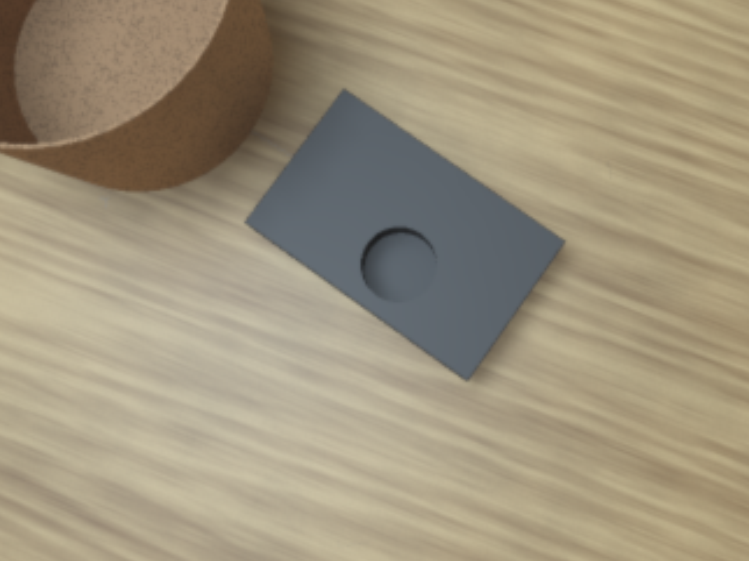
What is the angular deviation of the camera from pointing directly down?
Approximately 8 deg.
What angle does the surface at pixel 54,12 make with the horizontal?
Approximately 0 deg.
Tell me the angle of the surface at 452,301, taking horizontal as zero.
Approximately 0 deg.
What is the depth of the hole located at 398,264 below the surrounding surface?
Approximately 1.2 centimeters.
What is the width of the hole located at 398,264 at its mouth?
Approximately 2.3 centimeters.
